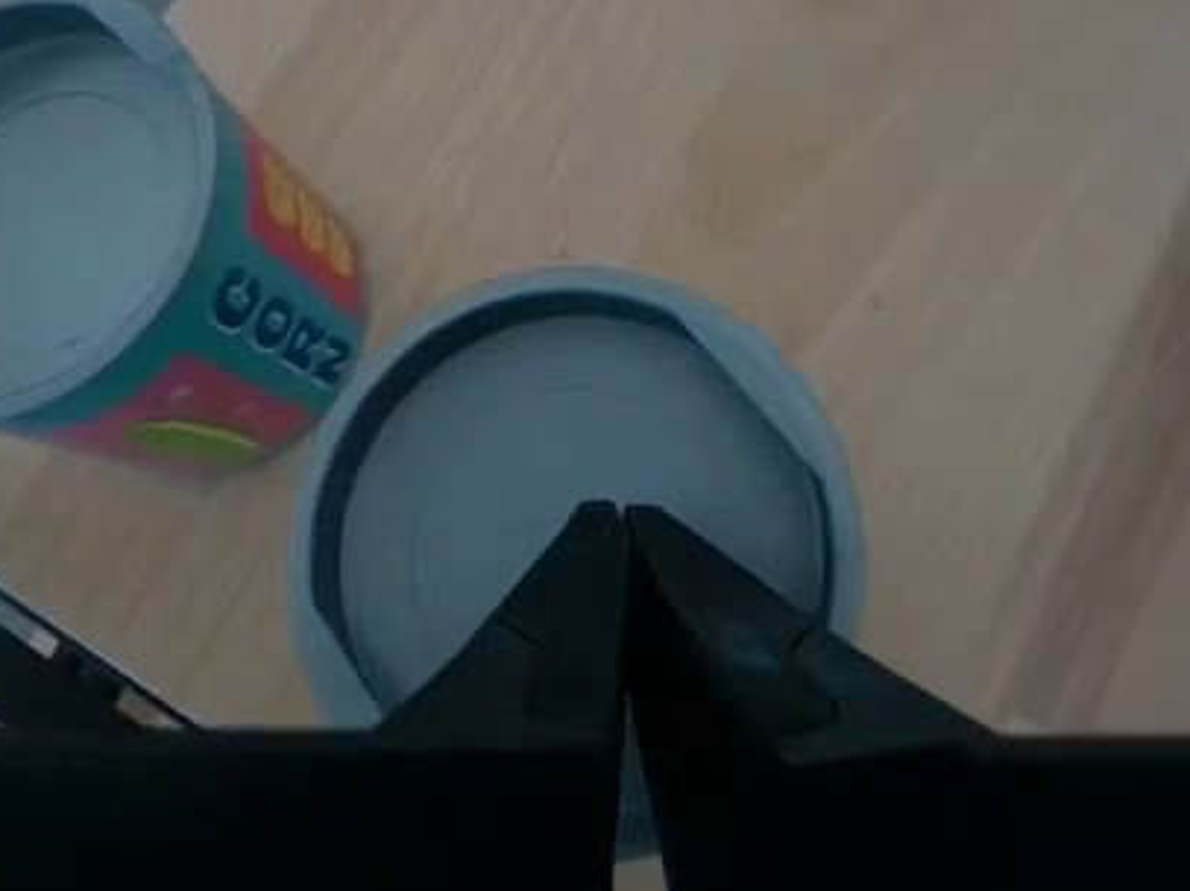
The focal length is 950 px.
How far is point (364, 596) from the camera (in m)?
0.11
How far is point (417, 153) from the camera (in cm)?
18.4
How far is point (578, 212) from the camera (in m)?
0.17
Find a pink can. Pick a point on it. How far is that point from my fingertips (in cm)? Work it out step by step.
Where the fingertips would meet: pixel (639, 558), depth ≈ 11.0 cm
Pink can: pixel (77, 227), depth ≈ 13.3 cm
Forward = object depth − fingertip depth = 13.3 − 11.0 = 2.3 cm
Right of the fingertips ≈ -7.7 cm
Down from the fingertips ≈ -4.2 cm
Total distance = √(forward² + right² + down²) = √(2.3² + (-7.7)² + (-4.2)²) = 9.1 cm
